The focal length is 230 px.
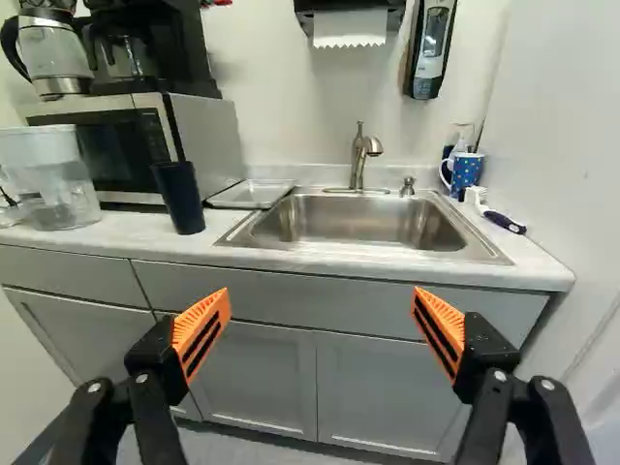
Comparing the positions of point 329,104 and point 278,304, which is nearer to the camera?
point 278,304

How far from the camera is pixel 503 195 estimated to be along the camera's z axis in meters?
0.650

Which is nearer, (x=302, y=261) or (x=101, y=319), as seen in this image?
(x=302, y=261)

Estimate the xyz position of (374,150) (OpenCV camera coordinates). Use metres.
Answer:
(0.149, -0.263, 0.640)

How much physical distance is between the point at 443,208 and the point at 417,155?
0.311 m

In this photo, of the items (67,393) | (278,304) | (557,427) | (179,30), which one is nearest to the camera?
(557,427)

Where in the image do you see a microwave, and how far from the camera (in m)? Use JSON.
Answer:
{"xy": [117, 146], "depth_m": 0.624}

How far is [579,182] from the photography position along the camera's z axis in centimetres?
41.2

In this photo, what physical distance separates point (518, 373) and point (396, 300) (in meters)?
0.359

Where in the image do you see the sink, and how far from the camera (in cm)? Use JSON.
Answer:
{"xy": [363, 225], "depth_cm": 89.2}

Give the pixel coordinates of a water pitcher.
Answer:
(46,174)

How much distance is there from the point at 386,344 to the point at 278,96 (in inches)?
36.85

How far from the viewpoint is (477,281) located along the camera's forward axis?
0.435m

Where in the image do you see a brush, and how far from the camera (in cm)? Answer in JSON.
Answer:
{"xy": [505, 221], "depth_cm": 58.4}

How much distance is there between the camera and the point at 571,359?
0.403m

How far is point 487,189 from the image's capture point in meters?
0.730

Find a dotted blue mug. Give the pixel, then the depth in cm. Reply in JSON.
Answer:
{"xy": [466, 172], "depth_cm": 75.7}

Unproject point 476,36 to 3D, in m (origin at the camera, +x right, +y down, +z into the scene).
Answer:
(0.497, -0.670, 0.711)

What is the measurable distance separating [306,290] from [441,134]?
796 millimetres

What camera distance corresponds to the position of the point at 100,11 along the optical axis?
556 mm

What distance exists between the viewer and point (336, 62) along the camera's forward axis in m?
0.809

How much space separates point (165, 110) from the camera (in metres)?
0.561

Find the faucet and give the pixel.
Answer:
[361,154]
